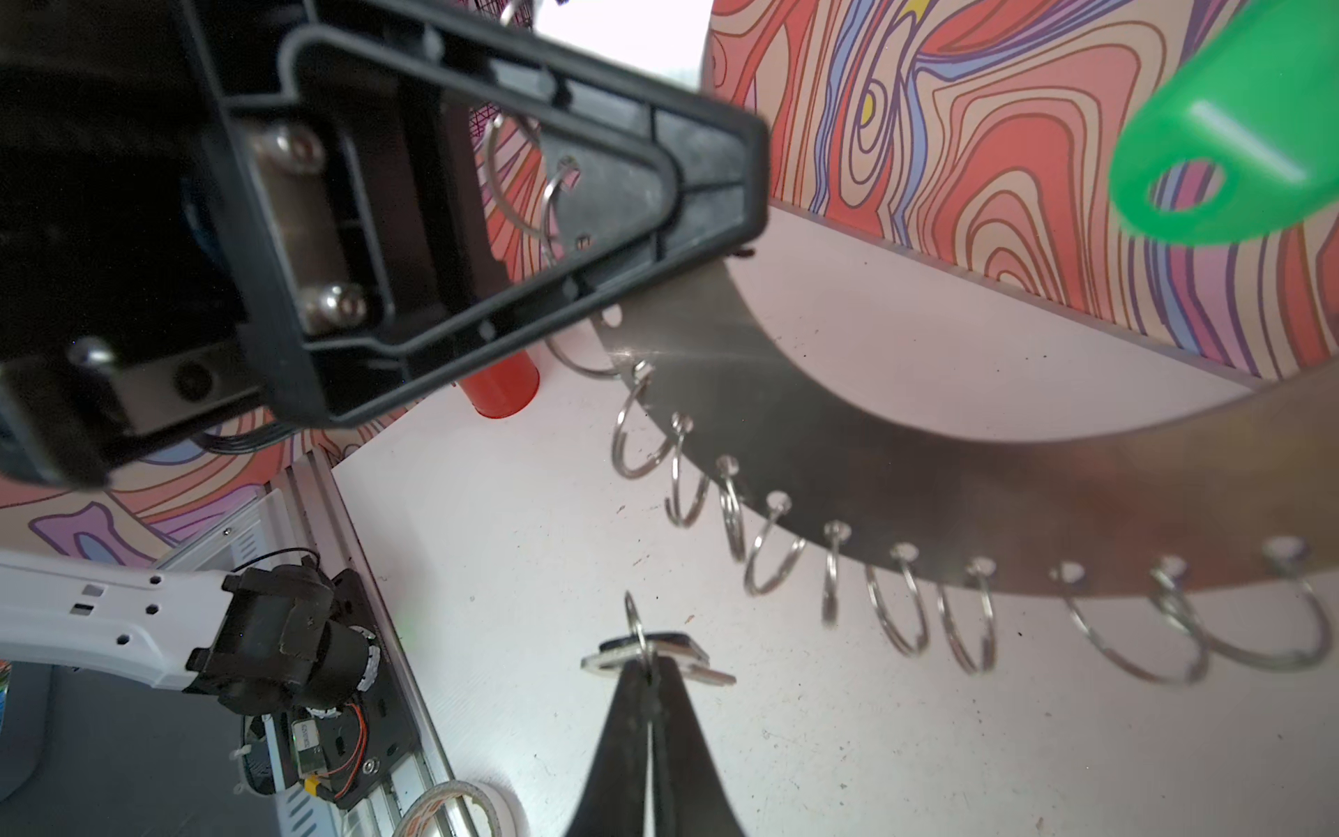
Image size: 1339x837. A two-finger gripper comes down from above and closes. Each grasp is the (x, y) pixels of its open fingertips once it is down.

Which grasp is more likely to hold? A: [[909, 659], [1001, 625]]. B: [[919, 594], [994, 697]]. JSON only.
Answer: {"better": "B", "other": "blocked"}

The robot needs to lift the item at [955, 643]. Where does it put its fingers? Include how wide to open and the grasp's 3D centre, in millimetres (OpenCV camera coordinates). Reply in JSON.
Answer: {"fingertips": [[930, 649], [976, 637]], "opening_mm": 35, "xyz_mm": [234, 159, 351]}

